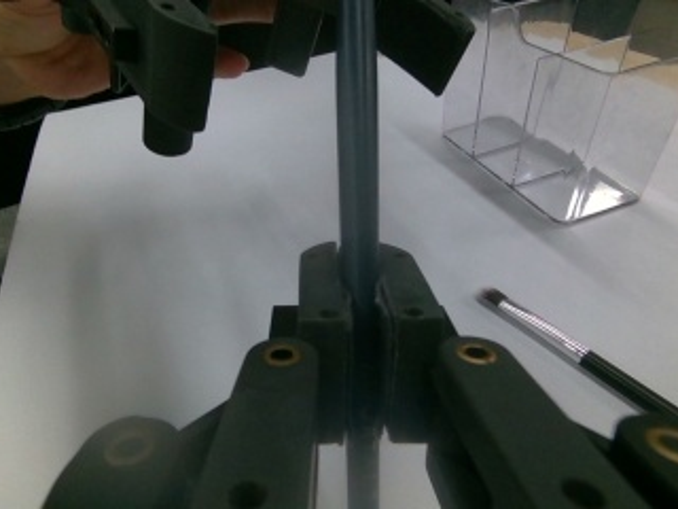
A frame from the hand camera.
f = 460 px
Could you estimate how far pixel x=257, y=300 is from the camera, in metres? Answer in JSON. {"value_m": 0.234}
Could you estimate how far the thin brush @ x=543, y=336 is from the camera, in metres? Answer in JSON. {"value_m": 0.205}
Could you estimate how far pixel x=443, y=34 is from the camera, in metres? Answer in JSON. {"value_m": 0.152}
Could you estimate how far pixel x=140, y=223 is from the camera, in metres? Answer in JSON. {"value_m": 0.289}
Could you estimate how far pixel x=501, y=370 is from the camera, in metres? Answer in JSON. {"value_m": 0.067}
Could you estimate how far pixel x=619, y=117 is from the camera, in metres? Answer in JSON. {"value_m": 0.224}
